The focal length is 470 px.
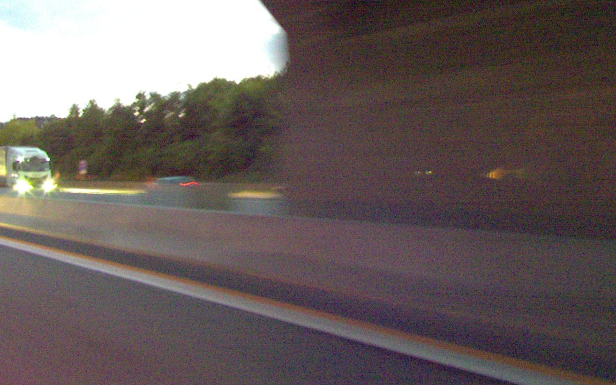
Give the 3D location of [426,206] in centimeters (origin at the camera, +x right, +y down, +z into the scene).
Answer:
(197, 21, 801)

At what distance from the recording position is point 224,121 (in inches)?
2040

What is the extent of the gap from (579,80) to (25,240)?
10.7 metres

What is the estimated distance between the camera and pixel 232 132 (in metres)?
51.5

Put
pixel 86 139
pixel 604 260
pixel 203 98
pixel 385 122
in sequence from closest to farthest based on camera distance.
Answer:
pixel 604 260, pixel 385 122, pixel 203 98, pixel 86 139

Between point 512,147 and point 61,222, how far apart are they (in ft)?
30.4

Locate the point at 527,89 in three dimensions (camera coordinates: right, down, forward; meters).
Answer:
(3.24, -1.49, 7.11)

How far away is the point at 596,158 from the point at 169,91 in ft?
202

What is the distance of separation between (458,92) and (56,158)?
77.8 m

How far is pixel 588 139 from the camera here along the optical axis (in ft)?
21.9

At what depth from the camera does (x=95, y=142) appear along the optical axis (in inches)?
2809

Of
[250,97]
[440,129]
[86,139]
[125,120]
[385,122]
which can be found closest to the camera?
[440,129]

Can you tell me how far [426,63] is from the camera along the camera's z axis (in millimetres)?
7946

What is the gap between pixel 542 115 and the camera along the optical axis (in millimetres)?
6989

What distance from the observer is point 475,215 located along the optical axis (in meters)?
7.51

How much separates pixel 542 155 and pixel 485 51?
176 cm

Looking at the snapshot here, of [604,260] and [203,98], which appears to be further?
[203,98]

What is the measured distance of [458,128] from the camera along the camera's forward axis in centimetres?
774

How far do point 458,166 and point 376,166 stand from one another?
1506 mm

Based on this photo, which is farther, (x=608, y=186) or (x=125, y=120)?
(x=125, y=120)

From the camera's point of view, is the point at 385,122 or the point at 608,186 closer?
the point at 608,186

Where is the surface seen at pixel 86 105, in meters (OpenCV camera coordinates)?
(-34.81, -13.28, 70.54)

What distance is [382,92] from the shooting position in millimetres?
8577
